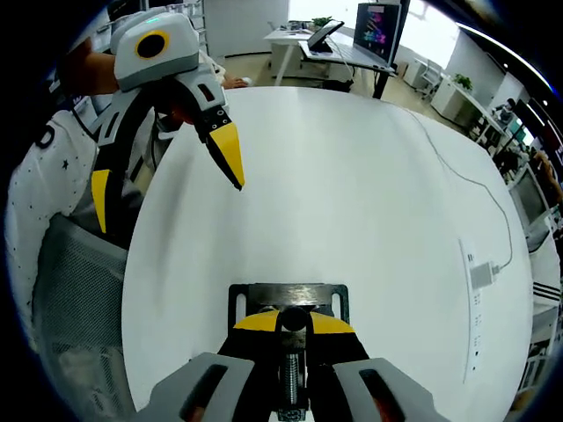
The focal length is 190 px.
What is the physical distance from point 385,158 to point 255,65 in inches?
129.41

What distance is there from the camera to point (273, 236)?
0.233m

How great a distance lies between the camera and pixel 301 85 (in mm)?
1961

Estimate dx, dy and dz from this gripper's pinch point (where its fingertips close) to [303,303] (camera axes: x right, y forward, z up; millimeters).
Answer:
(9, 34, -11)

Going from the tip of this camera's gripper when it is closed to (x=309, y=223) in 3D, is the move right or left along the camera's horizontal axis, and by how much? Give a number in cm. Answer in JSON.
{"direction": "right", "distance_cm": 2.1}

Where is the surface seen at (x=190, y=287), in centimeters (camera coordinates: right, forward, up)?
(-12.3, 19.8, -7.8)

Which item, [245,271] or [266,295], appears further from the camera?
[245,271]

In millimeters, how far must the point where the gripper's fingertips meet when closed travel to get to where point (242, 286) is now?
94

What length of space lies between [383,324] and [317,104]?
45.7 centimetres

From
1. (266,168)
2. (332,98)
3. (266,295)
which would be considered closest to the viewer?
(266,295)

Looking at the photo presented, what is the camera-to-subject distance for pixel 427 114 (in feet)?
6.587

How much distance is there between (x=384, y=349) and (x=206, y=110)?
31.4cm

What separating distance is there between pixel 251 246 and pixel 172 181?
181 mm

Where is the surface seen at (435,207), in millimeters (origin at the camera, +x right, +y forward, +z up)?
(270, 271, 31)

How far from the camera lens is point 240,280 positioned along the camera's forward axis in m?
0.207

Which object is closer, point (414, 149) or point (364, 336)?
point (364, 336)

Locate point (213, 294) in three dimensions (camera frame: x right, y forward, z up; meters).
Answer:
(-0.091, 0.196, -0.085)

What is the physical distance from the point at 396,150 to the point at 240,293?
15.12 inches

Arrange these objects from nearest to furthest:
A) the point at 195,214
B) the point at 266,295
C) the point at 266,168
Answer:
the point at 266,295, the point at 195,214, the point at 266,168

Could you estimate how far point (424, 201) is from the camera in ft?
0.897

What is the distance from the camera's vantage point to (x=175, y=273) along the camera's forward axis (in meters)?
0.202

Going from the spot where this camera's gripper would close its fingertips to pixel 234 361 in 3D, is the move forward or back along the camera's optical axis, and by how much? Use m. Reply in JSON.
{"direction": "back", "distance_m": 0.075}

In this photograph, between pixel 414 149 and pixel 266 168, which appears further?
pixel 414 149

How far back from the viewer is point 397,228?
0.247 meters

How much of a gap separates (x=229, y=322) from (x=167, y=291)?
0.304 ft

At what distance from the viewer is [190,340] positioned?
0.553ft

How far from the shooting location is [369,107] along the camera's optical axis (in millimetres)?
396
